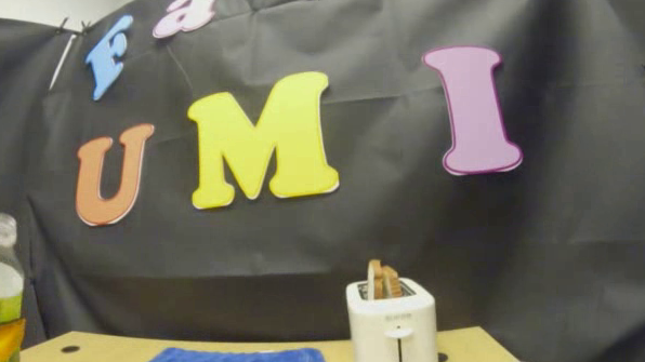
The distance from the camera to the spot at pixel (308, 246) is 67.2cm.
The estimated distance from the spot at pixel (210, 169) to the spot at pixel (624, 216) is 83.0cm.
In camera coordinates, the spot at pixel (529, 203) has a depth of 54.4cm.
